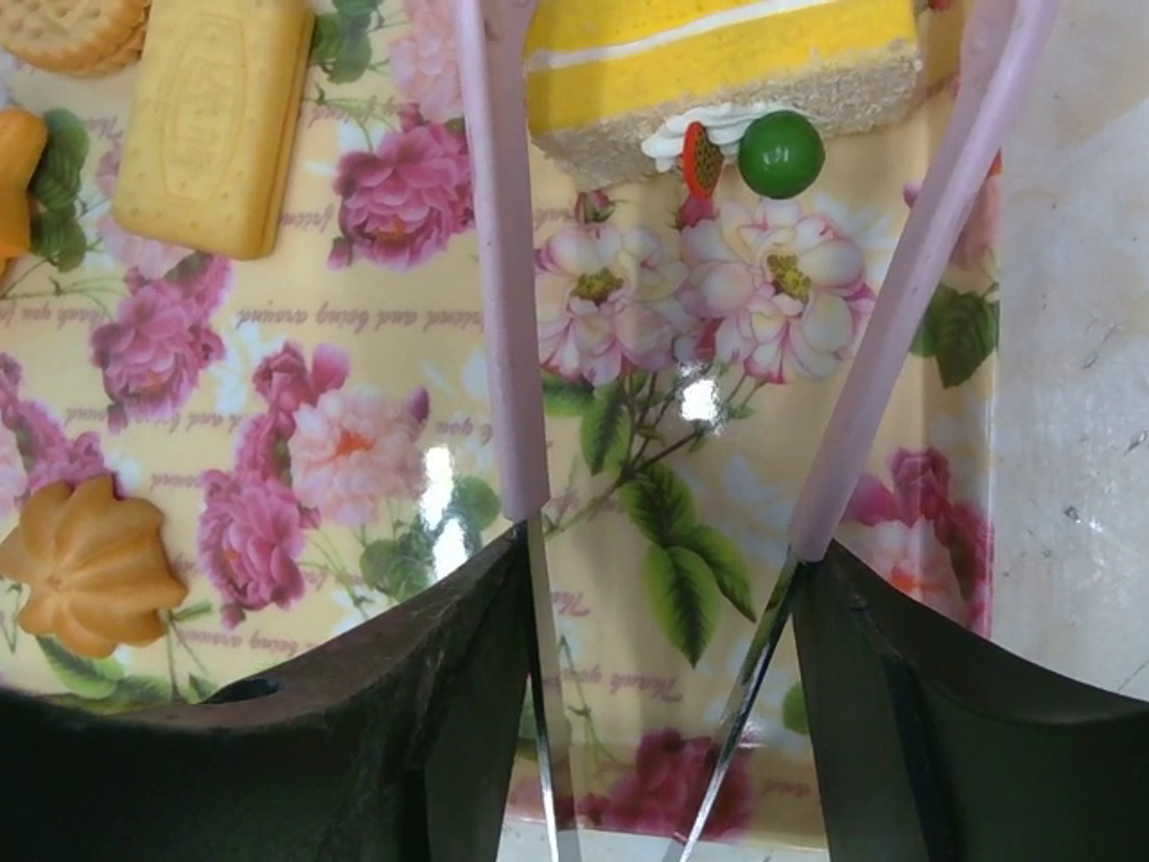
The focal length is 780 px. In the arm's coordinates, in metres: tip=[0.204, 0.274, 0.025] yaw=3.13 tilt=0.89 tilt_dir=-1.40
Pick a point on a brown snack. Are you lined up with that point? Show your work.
Brown snack: at (83, 552)
Spot straight below the gripper: (680, 536)
Gap right in the image ≈ -0.134 m
Gap up in the image ≈ -0.006 m
Image right, in the arm's axes = (cos(yaw), sin(yaw)) = (cos(3.13), sin(3.13)) = (-1.000, 0.012)
Image up, in the arm's axes = (-sin(yaw), cos(yaw)) = (-0.012, -1.000)
Move = gap right × image right + gap up × image up = -0.134 × (-1.000, 0.012) + (-0.006) × (-0.012, -1.000) = (0.134, 0.004) m
Target = tip + move = (0.204, 0.274) + (0.134, 0.004) = (0.338, 0.278) m
Distance to move = √(0.134² + 0.004²) = 0.134 m
Lined up (within 0.02 m)? 0.134 ≥ 0.02, so no
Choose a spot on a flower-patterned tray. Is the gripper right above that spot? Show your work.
Flower-patterned tray: at (263, 387)
Spot straight below the gripper: (680, 536)
Gap right in the image ≈ -0.095 m
Gap up in the image ≈ 0.031 m
Image right, in the arm's axes = (cos(yaw), sin(yaw)) = (cos(3.13), sin(3.13)) = (-1.000, 0.012)
Image up, in the arm's axes = (-sin(yaw), cos(yaw)) = (-0.012, -1.000)
Move = gap right × image right + gap up × image up = -0.095 × (-1.000, 0.012) + 0.031 × (-0.012, -1.000) = (0.095, -0.032) m
Target = tip + move = (0.204, 0.274) + (0.095, -0.032) = (0.299, 0.242) m
Distance to move = √(0.095² + (-0.032)²) = 0.100 m
Lined up (within 0.02 m)? 0.100 ≥ 0.02, so no
